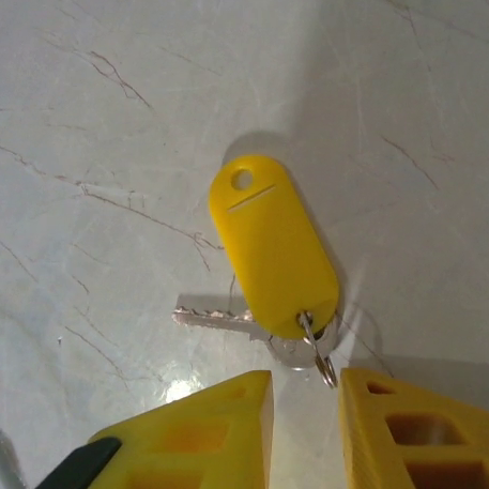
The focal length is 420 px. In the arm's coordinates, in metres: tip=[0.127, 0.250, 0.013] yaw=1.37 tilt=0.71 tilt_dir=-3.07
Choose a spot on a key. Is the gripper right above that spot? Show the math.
Key: at (272, 249)
Going straight down, the gripper lands at: (309, 390)
Offset right in the image ≈ -0.008 m
Offset up in the image ≈ 0.032 m
Image right, in the arm's axes = (cos(yaw), sin(yaw)) = (cos(1.37), sin(1.37)) = (0.199, 0.980)
Image up, in the arm's axes = (-sin(yaw), cos(yaw)) = (-0.980, 0.199)
Move = offset right * image right + offset up * image up = -0.008 * (0.199, 0.980) + 0.032 * (-0.980, 0.199) = (-0.033, -0.001) m
Goal = tip + move = (0.127, 0.250) + (-0.033, -0.001) = (0.094, 0.249) m
Distance to move = sqrt((-0.033)^2 + (-0.001)^2) = 0.033 m
Lined up (within 0.02 m)? 0.033 >= 0.02, so no
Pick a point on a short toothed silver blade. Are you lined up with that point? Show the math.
Short toothed silver blade: at (213, 317)
Going straight down, the gripper lands at: (309, 390)
Offset right in the image ≈ -0.025 m
Offset up in the image ≈ 0.016 m
Image right, in the arm's axes = (cos(yaw), sin(yaw)) = (cos(1.37), sin(1.37)) = (0.199, 0.980)
Image up, in the arm's axes = (-sin(yaw), cos(yaw)) = (-0.980, 0.199)
Move = offset right * image right + offset up * image up = -0.025 * (0.199, 0.980) + 0.016 * (-0.980, 0.199) = (-0.021, -0.021) m
Goal = tip + move = (0.127, 0.250) + (-0.021, -0.021) = (0.106, 0.229) m
Distance to move = sqrt((-0.021)^2 + (-0.021)^2) = 0.030 m
Lined up (within 0.02 m)? 0.030 >= 0.02, so no
